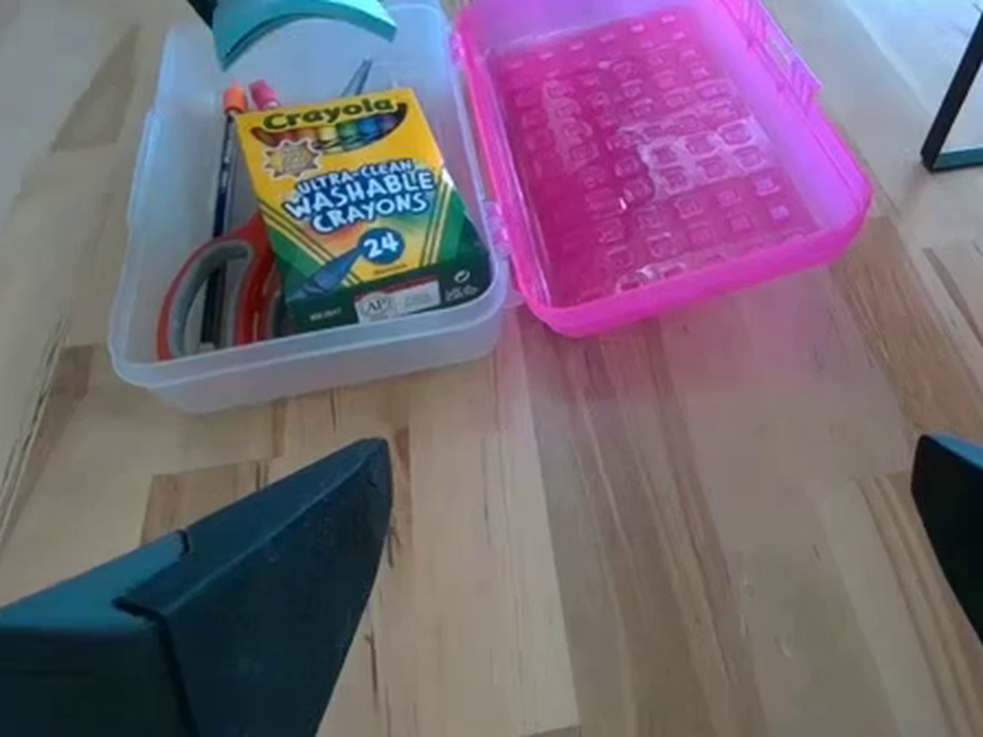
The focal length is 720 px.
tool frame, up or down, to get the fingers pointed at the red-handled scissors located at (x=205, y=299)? down
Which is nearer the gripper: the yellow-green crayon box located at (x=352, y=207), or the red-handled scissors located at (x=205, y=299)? the yellow-green crayon box
